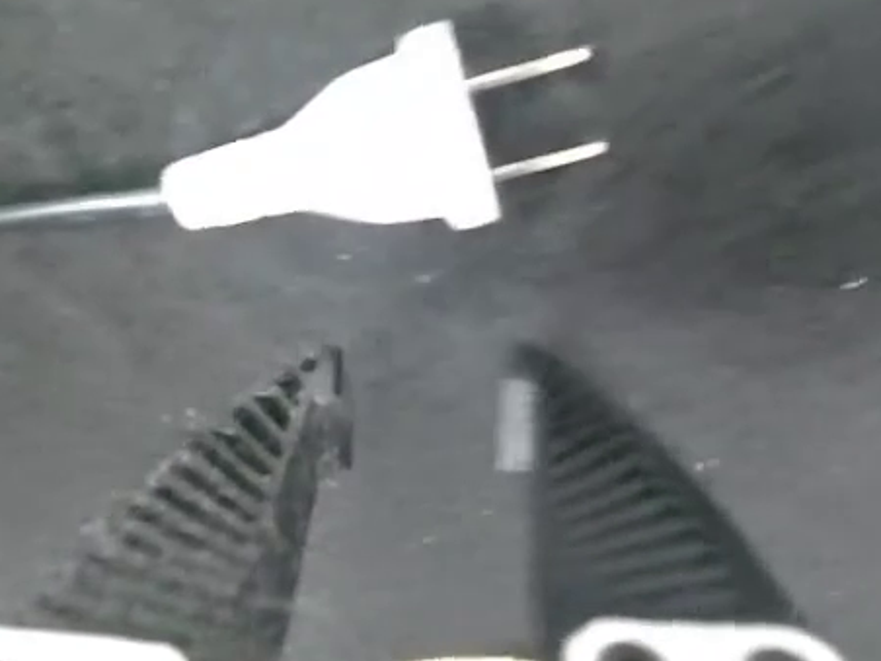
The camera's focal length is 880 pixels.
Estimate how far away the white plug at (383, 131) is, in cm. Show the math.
Actual span ≈ 2.2 cm
Endpoints: (383, 57), (383, 223)
Span in pixels = 223 - 57 = 166 px
Distance = focal length · actual span / span in pixels = 880 · 2.2 / 166 = 11.7 cm
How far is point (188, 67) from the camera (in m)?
0.111
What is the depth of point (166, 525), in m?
0.092
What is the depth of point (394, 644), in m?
0.177
